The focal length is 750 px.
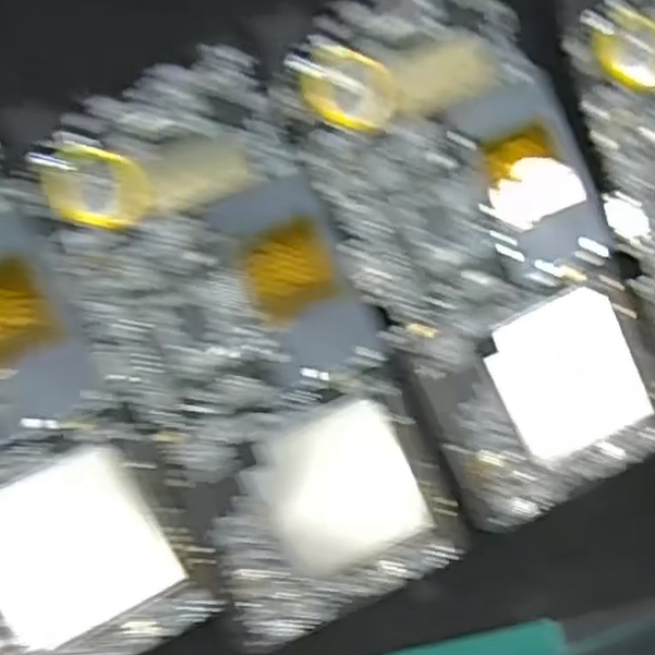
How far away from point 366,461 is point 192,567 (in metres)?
0.057

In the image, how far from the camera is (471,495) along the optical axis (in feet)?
0.702

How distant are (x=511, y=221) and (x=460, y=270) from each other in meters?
0.021

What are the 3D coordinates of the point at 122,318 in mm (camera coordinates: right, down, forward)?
(-55, -1, 206)

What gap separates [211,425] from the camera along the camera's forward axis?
205mm

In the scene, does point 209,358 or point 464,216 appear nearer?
point 209,358

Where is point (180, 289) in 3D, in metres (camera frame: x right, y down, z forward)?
(-0.040, -0.009, 0.212)

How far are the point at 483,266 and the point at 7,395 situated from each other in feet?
0.451

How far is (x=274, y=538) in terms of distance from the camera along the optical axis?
0.659 feet

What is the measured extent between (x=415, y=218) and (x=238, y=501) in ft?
0.317

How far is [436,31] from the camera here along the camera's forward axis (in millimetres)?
237

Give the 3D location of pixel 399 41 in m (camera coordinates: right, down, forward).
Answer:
(0.021, -0.078, 0.234)

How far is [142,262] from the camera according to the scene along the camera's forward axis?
21.2 cm

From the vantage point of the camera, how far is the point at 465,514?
0.212 m

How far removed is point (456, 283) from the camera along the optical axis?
0.226 metres

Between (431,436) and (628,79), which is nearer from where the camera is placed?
(431,436)

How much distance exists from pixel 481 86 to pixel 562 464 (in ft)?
0.371

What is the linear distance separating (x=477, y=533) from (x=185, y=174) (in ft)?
0.428

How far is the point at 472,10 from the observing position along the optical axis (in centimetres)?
24.0

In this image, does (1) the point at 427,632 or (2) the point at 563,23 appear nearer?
(1) the point at 427,632

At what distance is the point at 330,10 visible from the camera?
0.752 ft
